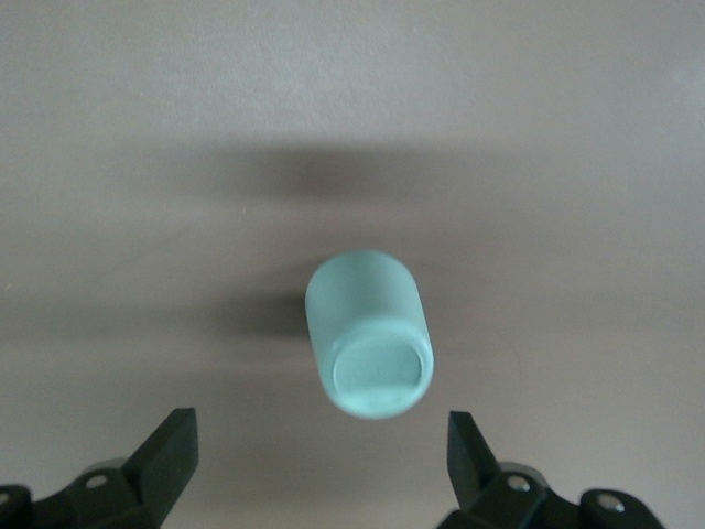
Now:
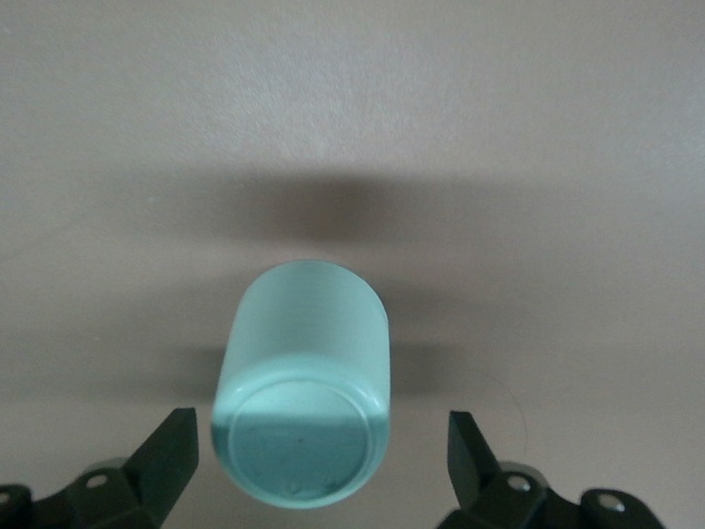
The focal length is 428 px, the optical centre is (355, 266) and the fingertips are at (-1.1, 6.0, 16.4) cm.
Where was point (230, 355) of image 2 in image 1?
[315, 322]
